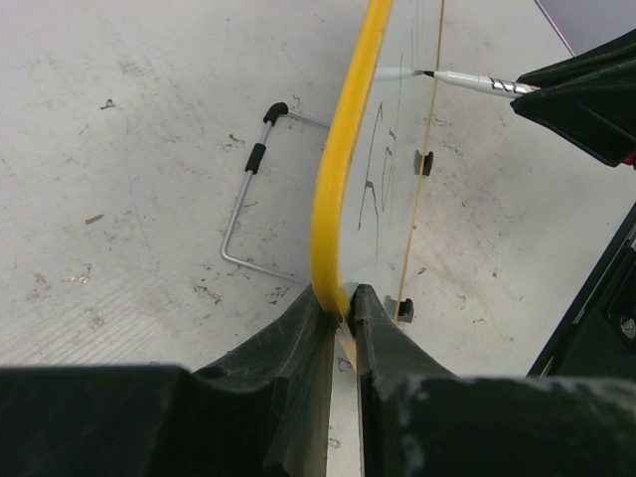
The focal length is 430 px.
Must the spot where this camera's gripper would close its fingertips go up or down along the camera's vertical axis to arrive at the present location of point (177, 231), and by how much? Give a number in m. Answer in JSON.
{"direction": "up", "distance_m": 0.024}

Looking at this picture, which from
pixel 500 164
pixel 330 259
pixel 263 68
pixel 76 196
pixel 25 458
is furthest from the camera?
pixel 500 164

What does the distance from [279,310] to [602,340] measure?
1.299ft

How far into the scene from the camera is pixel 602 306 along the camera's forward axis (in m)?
0.489

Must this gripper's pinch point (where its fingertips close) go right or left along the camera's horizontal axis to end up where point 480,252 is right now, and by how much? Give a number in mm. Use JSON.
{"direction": "right", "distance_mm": 165}

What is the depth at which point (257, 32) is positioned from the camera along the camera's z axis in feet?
1.362

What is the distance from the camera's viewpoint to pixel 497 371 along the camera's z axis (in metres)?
0.407

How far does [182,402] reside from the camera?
3.4 cm

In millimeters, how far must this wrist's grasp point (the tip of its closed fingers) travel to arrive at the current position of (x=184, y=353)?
197

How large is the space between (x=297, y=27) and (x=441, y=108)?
0.593 feet

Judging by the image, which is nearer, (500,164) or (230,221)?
(230,221)

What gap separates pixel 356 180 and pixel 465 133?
0.430 metres

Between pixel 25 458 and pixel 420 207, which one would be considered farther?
pixel 420 207

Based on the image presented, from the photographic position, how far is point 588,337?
1.538 ft

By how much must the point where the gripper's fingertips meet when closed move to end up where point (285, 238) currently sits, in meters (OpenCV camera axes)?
(-0.035, -0.018, 0.214)

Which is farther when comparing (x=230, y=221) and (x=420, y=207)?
(x=420, y=207)

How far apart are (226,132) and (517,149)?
36.0 centimetres

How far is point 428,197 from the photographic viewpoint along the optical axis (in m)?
0.438

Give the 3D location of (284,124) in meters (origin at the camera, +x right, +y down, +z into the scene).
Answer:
(-0.029, -0.103, 0.395)

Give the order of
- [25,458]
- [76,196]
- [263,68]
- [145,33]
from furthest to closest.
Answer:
[263,68], [145,33], [76,196], [25,458]

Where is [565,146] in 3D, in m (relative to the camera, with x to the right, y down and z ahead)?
(0.343, -0.128, 0.565)

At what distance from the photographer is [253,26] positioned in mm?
415

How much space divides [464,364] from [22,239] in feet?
1.194

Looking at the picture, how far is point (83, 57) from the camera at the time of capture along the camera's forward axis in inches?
13.56

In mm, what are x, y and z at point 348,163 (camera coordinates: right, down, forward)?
(7, -16, 95)

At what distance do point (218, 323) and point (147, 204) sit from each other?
0.336 ft

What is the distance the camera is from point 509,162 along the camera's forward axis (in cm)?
50.6
